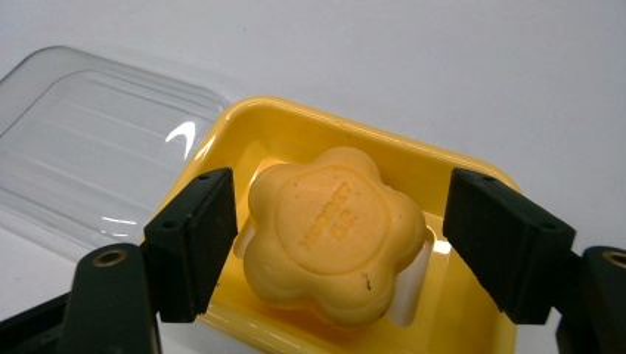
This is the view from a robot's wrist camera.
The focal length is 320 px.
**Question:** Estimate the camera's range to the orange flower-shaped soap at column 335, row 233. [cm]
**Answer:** 10.4 cm

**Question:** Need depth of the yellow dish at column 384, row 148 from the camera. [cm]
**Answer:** 13.3 cm

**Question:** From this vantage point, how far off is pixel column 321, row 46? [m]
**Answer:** 0.209 m

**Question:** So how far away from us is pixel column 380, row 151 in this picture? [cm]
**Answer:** 13.5 cm

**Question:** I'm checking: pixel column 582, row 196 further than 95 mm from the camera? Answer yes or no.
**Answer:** yes

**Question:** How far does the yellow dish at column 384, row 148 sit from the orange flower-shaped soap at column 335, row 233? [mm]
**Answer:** 48 mm

